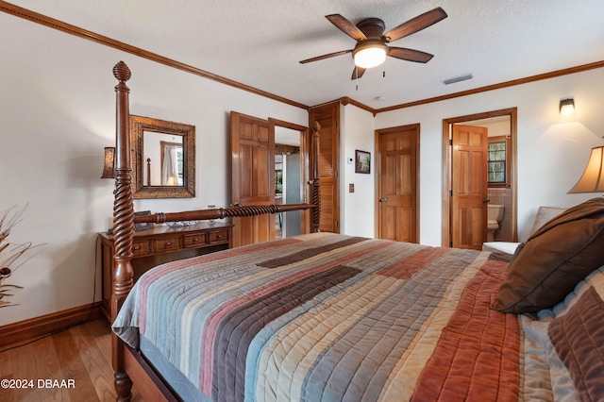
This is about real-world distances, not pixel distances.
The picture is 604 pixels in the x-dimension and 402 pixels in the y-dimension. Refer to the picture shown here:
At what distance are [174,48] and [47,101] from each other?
45.1 inches

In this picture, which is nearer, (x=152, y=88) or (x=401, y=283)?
(x=401, y=283)

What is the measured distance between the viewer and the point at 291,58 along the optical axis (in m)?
2.90

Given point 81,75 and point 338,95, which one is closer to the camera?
point 81,75

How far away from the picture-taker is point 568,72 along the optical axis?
315 centimetres

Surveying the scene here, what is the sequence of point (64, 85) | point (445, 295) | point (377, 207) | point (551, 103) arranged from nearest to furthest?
1. point (445, 295)
2. point (64, 85)
3. point (551, 103)
4. point (377, 207)

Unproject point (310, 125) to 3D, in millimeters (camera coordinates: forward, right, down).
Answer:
(4641, 136, -1268)

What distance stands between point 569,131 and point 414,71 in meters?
1.92

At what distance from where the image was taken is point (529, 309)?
0.84m

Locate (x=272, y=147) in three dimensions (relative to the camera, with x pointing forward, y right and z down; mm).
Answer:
(3902, -423, -758)

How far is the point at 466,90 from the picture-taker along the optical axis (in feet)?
12.6

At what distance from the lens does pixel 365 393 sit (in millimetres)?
553

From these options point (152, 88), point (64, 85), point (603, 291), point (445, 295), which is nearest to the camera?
point (603, 291)

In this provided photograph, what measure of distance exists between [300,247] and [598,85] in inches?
151

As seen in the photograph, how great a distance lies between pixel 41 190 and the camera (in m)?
2.17

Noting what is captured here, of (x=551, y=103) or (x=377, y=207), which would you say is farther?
(x=377, y=207)

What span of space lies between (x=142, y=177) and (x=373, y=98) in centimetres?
330

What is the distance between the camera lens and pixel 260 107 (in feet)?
12.6

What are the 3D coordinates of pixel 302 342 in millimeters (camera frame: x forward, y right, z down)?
(715, 1, 367)

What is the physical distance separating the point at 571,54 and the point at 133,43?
4.35 metres

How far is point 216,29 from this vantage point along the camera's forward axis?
2.37 meters

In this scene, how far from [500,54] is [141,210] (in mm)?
3974

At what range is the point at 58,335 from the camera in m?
2.18
